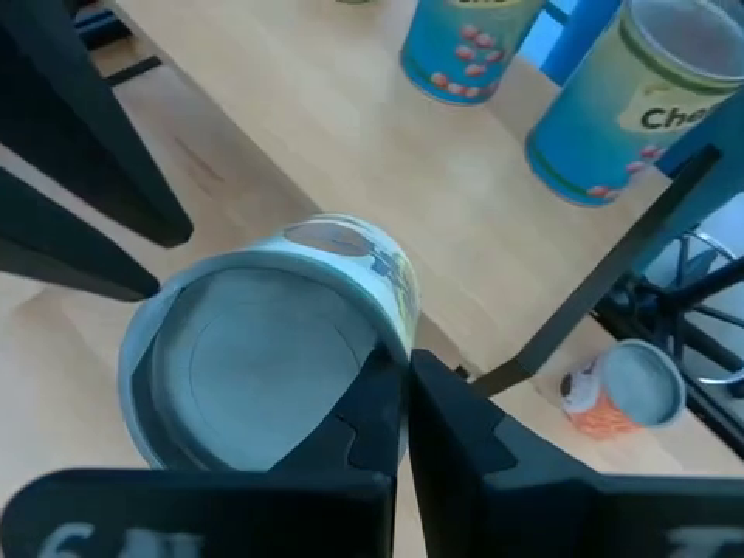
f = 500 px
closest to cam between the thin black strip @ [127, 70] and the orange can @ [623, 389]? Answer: the orange can
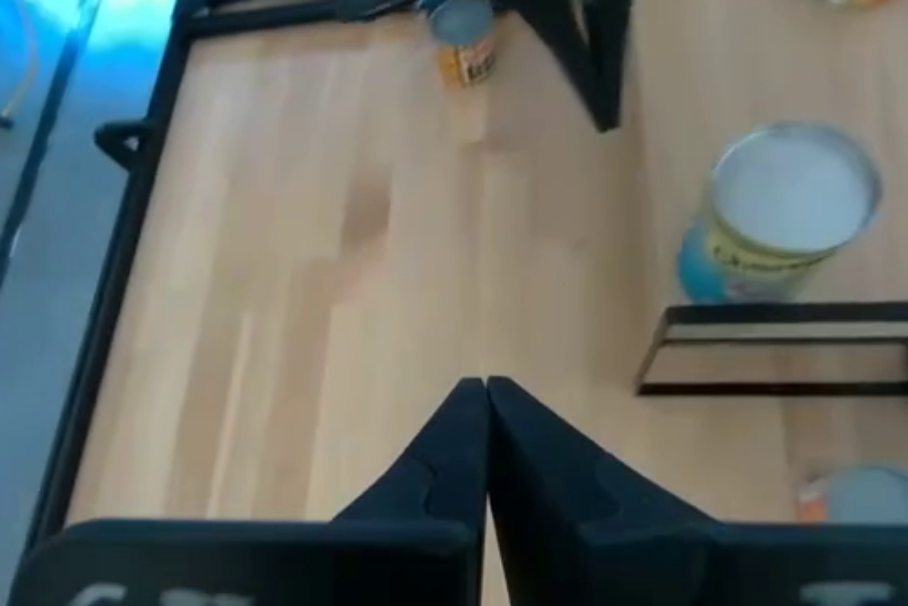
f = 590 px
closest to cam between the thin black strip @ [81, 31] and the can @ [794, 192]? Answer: the can
